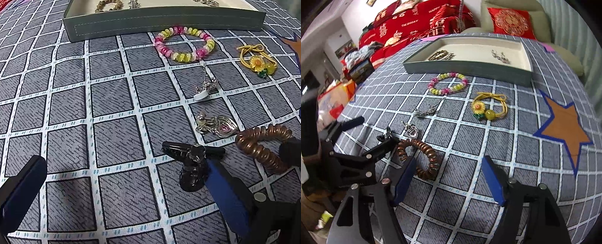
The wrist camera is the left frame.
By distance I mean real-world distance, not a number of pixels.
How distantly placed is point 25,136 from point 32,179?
0.065 m

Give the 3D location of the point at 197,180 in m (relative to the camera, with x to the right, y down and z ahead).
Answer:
(0.030, 0.037, 0.110)

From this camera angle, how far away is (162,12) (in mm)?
190

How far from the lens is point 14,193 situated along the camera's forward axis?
2.51 inches

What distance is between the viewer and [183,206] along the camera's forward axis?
0.357ft

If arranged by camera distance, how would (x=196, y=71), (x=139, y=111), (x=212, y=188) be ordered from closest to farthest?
1. (x=212, y=188)
2. (x=139, y=111)
3. (x=196, y=71)

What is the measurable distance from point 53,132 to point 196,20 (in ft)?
0.684

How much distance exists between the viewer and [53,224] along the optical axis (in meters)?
0.096

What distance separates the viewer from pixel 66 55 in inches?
7.33

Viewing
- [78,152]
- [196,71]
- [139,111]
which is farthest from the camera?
[196,71]

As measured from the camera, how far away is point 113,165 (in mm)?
123

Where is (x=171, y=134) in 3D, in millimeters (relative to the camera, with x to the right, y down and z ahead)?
(16, 10, 137)

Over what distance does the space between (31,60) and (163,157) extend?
0.192 m

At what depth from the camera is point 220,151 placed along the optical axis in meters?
0.126

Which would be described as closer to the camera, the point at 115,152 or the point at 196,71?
the point at 115,152

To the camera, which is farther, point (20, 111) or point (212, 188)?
point (20, 111)

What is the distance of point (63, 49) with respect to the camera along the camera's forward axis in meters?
0.194

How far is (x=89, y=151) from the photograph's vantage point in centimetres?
12.7

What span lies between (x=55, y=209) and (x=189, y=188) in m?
0.089

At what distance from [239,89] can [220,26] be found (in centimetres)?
11.3

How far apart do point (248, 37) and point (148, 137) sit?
205 millimetres

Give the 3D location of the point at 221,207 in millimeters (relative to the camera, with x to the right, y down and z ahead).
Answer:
(39, 46, 87)

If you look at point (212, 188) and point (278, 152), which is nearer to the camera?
point (212, 188)
